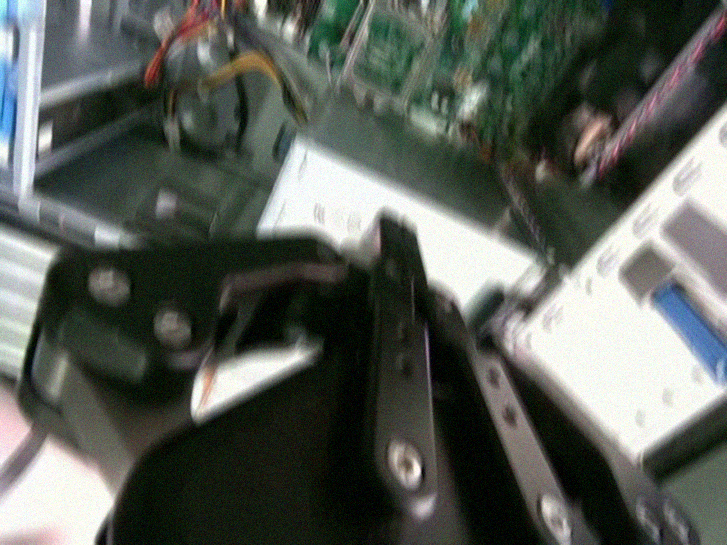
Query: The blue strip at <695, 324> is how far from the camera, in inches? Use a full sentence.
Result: Measured from the camera, the blue strip at <695, 324> is 12.6 inches away.
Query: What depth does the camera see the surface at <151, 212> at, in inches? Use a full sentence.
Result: The z-distance from the camera to the surface at <151, 212> is 8.7 inches.
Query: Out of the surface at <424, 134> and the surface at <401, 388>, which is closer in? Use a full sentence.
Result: Between the surface at <424, 134> and the surface at <401, 388>, the one closer to the camera is the surface at <401, 388>.
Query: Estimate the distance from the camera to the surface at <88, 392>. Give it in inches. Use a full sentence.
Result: The surface at <88, 392> is at a depth of 2.6 inches.
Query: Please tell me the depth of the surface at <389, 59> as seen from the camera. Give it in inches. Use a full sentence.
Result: The camera's distance to the surface at <389, 59> comes out to 11.8 inches.
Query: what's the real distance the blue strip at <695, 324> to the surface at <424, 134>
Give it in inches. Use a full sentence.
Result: In the real scene, the blue strip at <695, 324> and the surface at <424, 134> are separated by 9.4 inches, point to point.
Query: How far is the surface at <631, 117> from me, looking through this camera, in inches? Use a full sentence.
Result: The estimated depth of the surface at <631, 117> from the camera is 7.0 inches.
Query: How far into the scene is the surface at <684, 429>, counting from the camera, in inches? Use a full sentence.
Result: Measured from the camera, the surface at <684, 429> is 66.0 inches away.
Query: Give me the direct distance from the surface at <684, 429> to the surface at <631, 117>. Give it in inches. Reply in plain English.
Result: Straight-line distance, the surface at <684, 429> to the surface at <631, 117>: 77.9 inches.
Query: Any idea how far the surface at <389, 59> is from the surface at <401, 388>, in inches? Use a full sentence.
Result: Between the surface at <389, 59> and the surface at <401, 388>, the distance is 10.9 inches.
